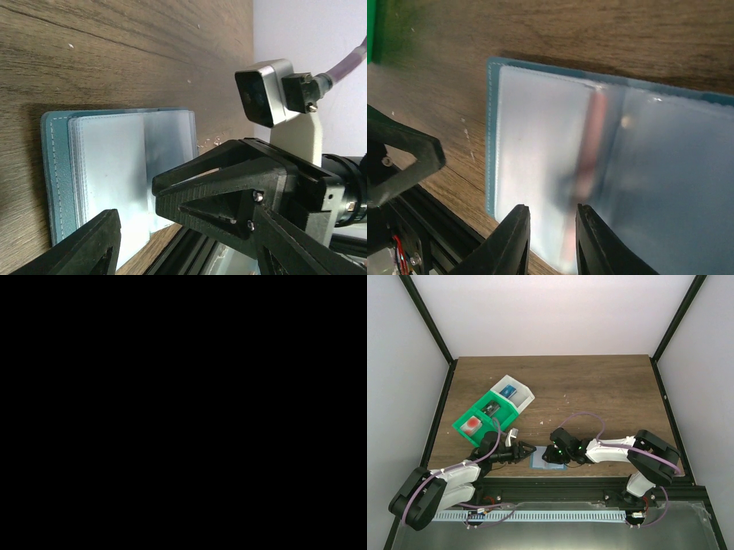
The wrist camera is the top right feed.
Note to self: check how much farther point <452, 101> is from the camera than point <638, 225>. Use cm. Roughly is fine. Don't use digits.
eight centimetres
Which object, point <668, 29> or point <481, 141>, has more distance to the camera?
point <481, 141>
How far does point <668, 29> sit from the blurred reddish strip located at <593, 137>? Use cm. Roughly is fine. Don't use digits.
five centimetres
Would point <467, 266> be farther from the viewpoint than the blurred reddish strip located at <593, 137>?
no
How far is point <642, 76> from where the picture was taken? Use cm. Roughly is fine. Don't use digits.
eight centimetres
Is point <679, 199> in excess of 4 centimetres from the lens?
yes
